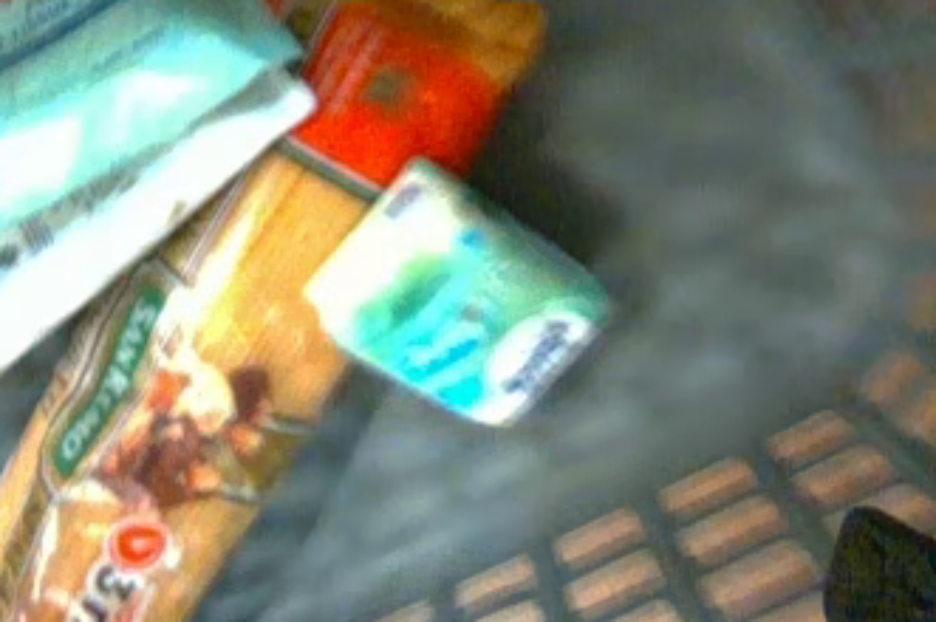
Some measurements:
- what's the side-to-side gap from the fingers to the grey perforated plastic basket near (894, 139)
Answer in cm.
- Right by 14 cm.
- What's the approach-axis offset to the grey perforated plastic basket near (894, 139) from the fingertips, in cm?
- 18 cm.
